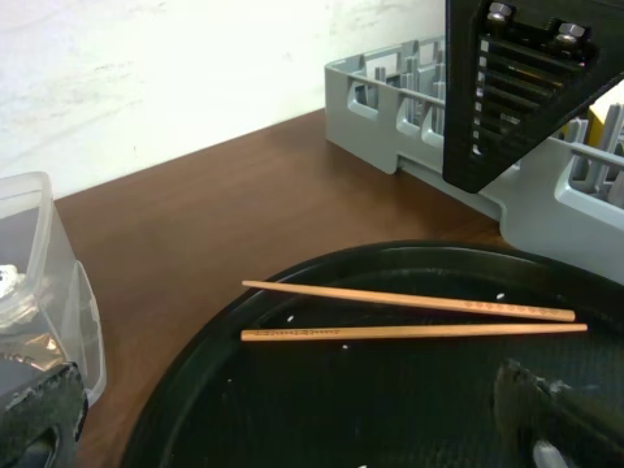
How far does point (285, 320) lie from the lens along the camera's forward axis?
33.7 cm

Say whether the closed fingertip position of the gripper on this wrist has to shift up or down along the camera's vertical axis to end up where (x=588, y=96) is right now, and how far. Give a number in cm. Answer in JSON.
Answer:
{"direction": "up", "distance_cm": 7.8}

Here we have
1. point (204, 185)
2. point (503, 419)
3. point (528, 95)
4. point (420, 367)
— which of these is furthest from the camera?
point (204, 185)

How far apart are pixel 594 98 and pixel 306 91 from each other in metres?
0.61

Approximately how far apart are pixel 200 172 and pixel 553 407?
55.8cm

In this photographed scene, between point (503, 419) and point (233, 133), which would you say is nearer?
point (503, 419)

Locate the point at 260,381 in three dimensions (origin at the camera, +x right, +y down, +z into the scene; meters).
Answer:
(-0.036, 0.103, 0.293)

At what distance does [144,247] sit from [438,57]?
515 millimetres

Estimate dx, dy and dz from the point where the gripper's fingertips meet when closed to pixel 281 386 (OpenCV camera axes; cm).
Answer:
(-1.6, 7.1, 19.3)

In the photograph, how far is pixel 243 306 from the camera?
334 mm

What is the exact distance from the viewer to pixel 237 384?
0.29m

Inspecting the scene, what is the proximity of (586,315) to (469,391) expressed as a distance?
0.11 meters

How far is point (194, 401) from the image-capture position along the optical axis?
0.28 m

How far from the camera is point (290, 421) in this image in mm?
267

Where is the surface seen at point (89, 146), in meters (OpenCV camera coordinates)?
(-0.305, -0.120, 0.560)

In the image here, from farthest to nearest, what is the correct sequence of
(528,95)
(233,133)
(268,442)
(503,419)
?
(233,133) > (268,442) > (528,95) > (503,419)

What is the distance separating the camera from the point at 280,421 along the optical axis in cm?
26.8

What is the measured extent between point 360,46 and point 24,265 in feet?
2.00

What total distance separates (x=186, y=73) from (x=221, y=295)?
0.37m

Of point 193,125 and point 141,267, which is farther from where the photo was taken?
point 193,125

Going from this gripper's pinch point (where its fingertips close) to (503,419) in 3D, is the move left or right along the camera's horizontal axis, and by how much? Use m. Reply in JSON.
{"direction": "right", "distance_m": 0.047}

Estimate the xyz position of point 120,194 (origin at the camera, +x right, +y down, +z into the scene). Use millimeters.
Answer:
(-258, -53, 554)

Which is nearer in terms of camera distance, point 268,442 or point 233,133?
point 268,442

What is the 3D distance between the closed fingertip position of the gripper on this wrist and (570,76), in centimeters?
13.1

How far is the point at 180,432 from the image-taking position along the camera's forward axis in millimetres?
264

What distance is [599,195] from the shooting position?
324 mm

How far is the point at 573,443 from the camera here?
0.235 ft
